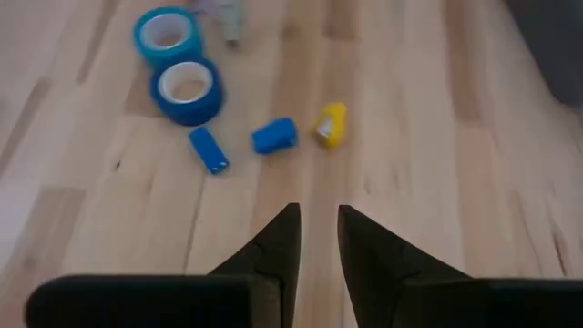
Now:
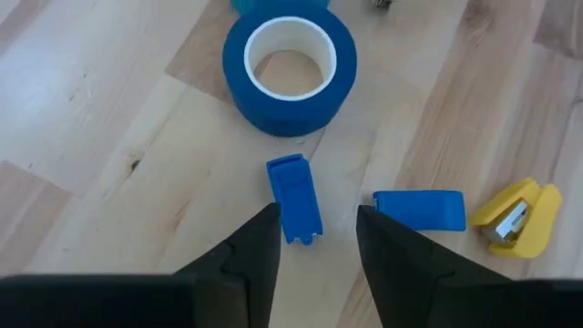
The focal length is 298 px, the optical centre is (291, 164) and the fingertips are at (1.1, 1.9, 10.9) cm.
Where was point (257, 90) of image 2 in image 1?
[173, 102]
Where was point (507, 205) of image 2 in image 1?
[322, 119]
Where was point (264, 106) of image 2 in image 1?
[179, 108]
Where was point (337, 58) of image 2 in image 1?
[212, 74]
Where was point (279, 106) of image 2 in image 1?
[187, 105]
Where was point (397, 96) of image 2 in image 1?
[256, 85]
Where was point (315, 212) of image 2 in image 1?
[219, 152]
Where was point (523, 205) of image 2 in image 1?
[329, 116]
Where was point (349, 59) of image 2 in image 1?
[217, 72]
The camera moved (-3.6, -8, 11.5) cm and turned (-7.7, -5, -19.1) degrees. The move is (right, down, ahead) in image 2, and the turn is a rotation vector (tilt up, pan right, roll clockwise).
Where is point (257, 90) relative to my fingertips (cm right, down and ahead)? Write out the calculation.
Match in image 1: (173, 102)
Lens distortion: small
Corrected for the turn = (173, 102) rotated by (7.7, 5, 19.1) degrees = (231, 30)
Parallax in y = 30 - 90 = -60 px
Pixels from centre = 30 - 164 = -134 px
Depth = (focal length × move down - pixels from centre × move ahead) / parallax = (298 × (-8) - (-134) × 11.5) / (-60) = (-2384 - (-1541)) / (-60) = -843 / (-60) = 14.1 cm
Right of the camera = (x - centre x) × depth / focal length = (257 - 291) × 14.1 / 298 = -1.6 cm
Down from the camera = (y - centre y) × depth / focal length = (90 - 164) × 14.1 / 298 = -3.5 cm
Offset = (right, down, depth) - fingertips = (-1.6, -3.5, 14.1) - (1.1, 1.9, 10.9) = (-2.7, -5.4, 3.2) cm
Between the fingers? no
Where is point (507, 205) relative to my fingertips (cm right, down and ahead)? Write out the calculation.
Match in image 1: (322, 119)
Lens distortion: small
Corrected for the turn = (322, 119) rotated by (7.7, 5, 19.1) degrees = (370, 94)
Parallax in x = 370 - 507 = -137 px
Pixels from centre = 370 - 291 = 79 px
Depth = (focal length × move right - pixels from centre × move ahead) / parallax = (298 × (-3.6) - 79 × 11.5) / (-137) = (-1072.8 - 908.5) / (-137) = -1981.3 / (-137) = 14.5 cm
Right of the camera = (x - centre x) × depth / focal length = (507 - 291) × 14.5 / 298 = 10.5 cm
Down from the camera = (y - centre y) × depth / focal length = (205 - 164) × 14.5 / 298 = 2.0 cm
Offset = (right, down, depth) - fingertips = (10.5, 2.0, 14.5) - (1.1, 1.9, 10.9) = (9.4, 0.1, 3.6) cm
Between the fingers? no
